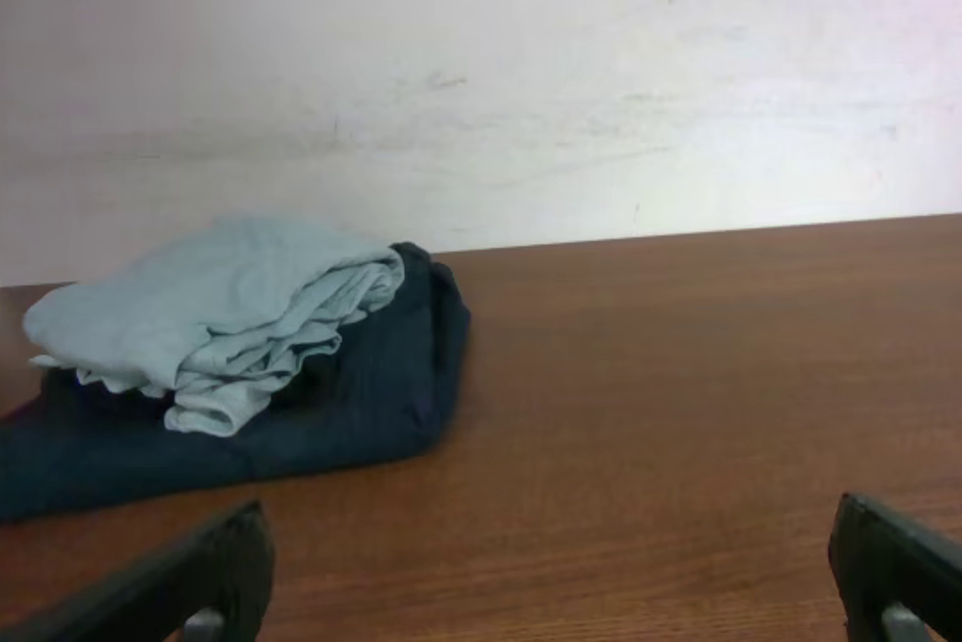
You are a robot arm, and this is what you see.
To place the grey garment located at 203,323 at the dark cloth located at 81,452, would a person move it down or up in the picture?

down

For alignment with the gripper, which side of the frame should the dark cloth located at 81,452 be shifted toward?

right

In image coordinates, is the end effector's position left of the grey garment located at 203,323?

no

